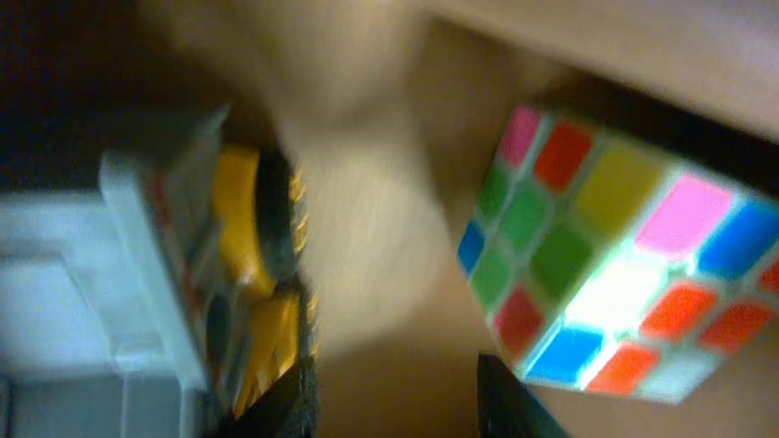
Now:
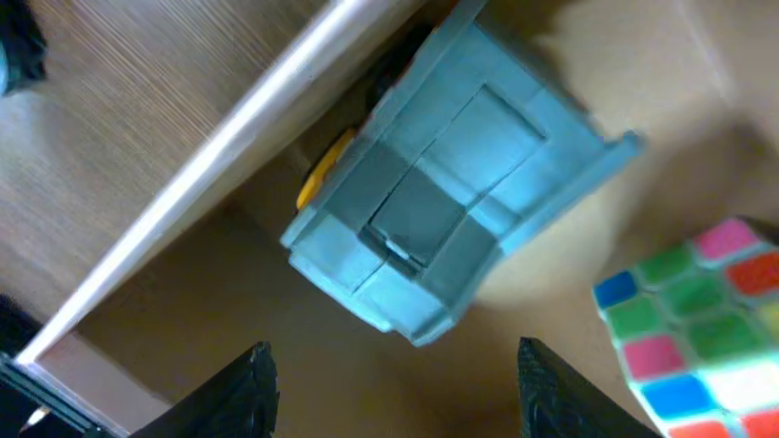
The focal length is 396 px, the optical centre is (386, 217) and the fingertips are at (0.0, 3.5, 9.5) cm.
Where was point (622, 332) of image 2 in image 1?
[489, 301]
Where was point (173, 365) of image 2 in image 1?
out of view
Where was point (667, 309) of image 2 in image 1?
[509, 251]
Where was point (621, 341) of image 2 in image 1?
[491, 313]
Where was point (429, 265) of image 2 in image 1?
out of view
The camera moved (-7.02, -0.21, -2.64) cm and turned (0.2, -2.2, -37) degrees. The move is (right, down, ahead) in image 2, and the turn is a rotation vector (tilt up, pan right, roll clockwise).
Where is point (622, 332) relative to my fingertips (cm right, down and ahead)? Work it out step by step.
In image 1: (489, 301)
Lens distortion: small
With the camera's turn undone = (489, 301) rotated by (-0.2, 2.2, 37) degrees = (432, 353)
Disparity in x = 432 − 622 = -190 px
Pixels from centre = 432 − 386 = 46 px
Depth = (focal length × move right − pixels from centre × move ahead) ÷ disparity = (396 × (-7.02) − 46 × (-2.64)) ÷ (-190) = (-2779.92 − (-121.44)) ÷ (-190) = -2658.48 ÷ (-190) = 14.0 cm
Right of the camera ≈ 8.5 cm
Down from the camera ≈ 4.1 cm
From the fingertips = (right, down, depth) − fingertips = (8.5, 4.1, 14.0) − (0.0, 3.5, 9.5) = (8.5, 0.6, 4.5) cm
Would the fingertips close on that exact spot? no
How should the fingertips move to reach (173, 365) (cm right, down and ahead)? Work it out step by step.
In image 1: out of view, so can't triangulate
Estimated depth ≈ 13.4 cm
Right of the camera = (x − centre x) × depth ÷ focal length = (173 − 386) × 13.4 ÷ 396 = -7.2 cm
Down from the camera = (y − centre y) × depth ÷ focal length = (365 − 217) × 13.4 ÷ 396 = 5.0 cm
From the fingertips = (right, down, depth) − fingertips = (-7.2, 5.0, 13.4) − (0.0, 3.5, 9.5) = (-7.2, 1.5, 3.9) cm
Would the fingertips close on that exact spot? no
